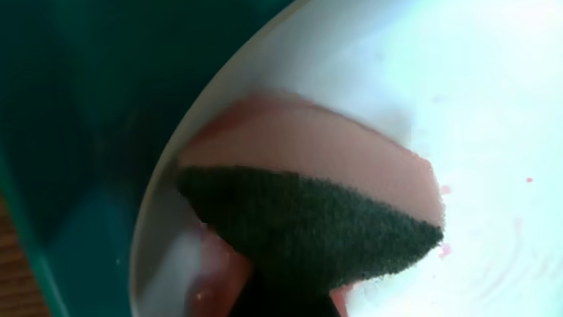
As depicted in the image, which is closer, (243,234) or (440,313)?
(243,234)

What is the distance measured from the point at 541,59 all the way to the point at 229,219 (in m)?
0.085

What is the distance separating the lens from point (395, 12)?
7.4 cm

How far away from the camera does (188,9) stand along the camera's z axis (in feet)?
0.246

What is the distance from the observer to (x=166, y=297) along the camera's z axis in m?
0.101

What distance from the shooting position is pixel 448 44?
7.7cm

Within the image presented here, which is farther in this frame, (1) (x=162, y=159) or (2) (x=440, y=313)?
(2) (x=440, y=313)

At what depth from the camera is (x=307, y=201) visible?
0.072 m

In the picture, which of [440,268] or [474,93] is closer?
[474,93]

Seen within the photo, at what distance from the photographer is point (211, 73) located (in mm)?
79

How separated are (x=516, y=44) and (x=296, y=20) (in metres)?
0.054

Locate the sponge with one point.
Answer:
(301, 187)

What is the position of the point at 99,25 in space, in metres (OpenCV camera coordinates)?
(-0.041, -0.030, 0.074)

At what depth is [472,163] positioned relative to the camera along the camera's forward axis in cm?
9.3

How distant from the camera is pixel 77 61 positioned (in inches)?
3.01

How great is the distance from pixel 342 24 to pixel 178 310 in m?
0.095

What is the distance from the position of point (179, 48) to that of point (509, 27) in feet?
0.255

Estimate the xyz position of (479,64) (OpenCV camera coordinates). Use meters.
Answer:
(0.048, -0.023, 0.080)
